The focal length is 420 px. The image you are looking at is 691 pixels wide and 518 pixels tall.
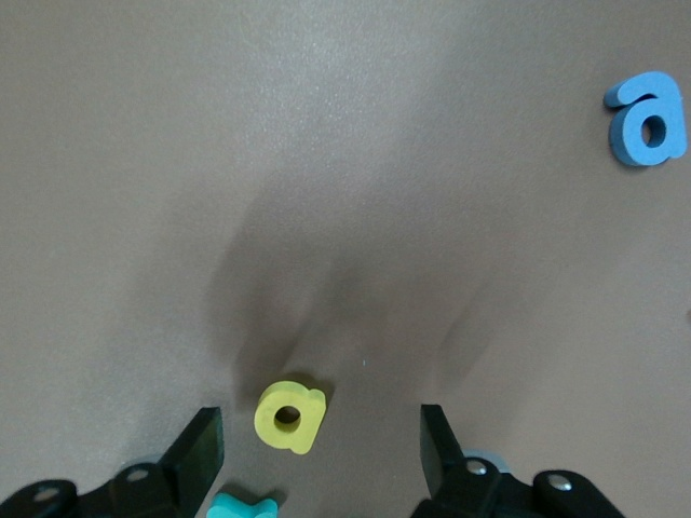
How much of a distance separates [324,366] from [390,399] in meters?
0.030

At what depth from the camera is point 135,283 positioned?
0.154 metres

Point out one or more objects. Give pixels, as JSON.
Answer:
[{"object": "teal letter", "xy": [243, 505]}]

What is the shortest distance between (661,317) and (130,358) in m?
0.213

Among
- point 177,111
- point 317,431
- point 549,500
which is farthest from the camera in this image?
point 317,431

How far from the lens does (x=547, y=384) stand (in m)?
0.173

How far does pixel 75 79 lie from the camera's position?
14.2 cm

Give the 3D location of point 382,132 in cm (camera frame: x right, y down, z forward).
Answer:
(1.2, -4.8, 15.2)

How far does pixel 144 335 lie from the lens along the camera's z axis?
0.157 m

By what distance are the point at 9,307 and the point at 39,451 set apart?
0.190 feet

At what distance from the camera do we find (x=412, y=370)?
16.7cm

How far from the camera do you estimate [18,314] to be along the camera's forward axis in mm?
152

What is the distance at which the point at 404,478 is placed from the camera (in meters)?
0.174

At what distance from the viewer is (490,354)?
0.553 feet

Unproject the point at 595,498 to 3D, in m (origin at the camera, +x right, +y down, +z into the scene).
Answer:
(0.057, 0.054, 0.096)

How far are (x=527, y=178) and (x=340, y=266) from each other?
3.09 inches

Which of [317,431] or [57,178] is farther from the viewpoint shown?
[317,431]
